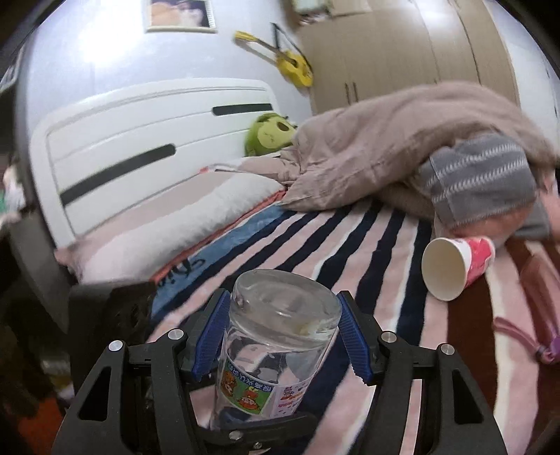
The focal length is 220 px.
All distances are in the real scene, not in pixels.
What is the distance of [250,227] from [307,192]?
17.2 centimetres

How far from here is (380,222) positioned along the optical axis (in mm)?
455

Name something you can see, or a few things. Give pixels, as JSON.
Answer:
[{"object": "sticker-covered clear cup", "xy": [280, 336]}]

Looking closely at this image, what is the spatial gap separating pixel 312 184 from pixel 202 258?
0.325 meters

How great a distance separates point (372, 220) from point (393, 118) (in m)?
0.270

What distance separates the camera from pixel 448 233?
30.5 cm

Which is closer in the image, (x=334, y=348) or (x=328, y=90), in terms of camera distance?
(x=334, y=348)

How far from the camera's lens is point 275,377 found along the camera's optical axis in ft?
0.264

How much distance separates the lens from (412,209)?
0.451 meters

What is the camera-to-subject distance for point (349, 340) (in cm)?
8.5

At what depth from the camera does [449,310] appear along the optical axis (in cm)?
19.5

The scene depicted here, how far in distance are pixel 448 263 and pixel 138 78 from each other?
1250 millimetres

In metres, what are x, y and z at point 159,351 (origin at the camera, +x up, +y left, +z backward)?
(-0.040, 0.043, -0.060)

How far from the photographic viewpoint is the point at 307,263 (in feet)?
1.158

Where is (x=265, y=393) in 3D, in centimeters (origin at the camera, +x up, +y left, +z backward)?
(-7.1, 0.6, -8.0)

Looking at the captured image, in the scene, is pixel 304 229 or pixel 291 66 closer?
pixel 304 229

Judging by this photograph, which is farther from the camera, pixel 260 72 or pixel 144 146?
pixel 260 72

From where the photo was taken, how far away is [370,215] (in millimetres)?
494
